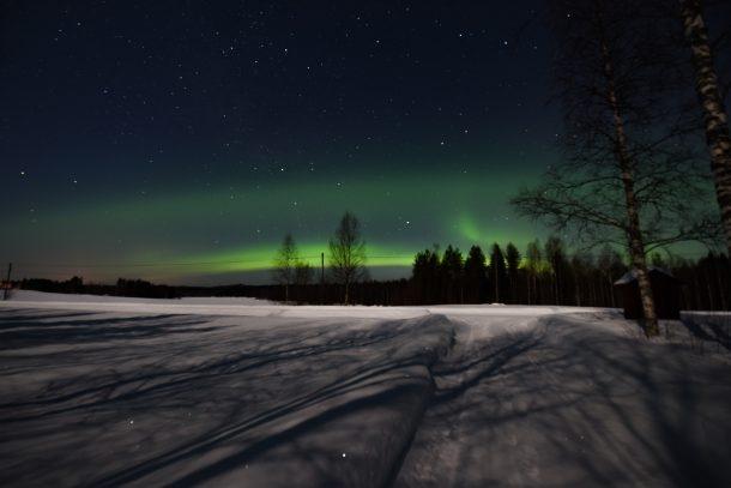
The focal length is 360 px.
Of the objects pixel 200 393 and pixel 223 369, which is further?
pixel 223 369

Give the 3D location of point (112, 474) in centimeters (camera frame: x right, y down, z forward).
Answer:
(-233, 211, 331)

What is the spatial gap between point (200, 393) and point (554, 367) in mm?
6508

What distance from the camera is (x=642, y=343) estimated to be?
8344mm

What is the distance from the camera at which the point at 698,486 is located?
3.14m

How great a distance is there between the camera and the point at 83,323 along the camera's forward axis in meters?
17.5

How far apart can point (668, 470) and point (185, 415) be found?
18.1 ft

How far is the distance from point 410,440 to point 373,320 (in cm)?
1478

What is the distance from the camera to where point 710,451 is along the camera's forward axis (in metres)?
3.64

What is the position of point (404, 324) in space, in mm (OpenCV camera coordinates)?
(1786, 3681, 16531)

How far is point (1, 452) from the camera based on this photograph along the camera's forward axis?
376 cm

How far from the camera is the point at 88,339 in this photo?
11.5m

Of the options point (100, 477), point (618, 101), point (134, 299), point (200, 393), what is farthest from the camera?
point (134, 299)

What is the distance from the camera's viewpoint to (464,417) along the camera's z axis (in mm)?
4816

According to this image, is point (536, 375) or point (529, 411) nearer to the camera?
point (529, 411)

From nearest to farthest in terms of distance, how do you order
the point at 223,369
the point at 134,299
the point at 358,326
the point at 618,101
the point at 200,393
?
the point at 200,393
the point at 223,369
the point at 618,101
the point at 358,326
the point at 134,299

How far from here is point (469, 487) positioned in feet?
10.5

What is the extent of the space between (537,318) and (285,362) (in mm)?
14606

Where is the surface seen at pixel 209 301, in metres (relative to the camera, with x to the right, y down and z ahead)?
(-25.21, 9.27, 58.12)

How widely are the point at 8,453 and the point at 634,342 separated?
11095mm

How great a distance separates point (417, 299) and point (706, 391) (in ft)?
219

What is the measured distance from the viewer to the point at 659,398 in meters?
4.84

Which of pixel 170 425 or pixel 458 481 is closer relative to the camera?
pixel 458 481
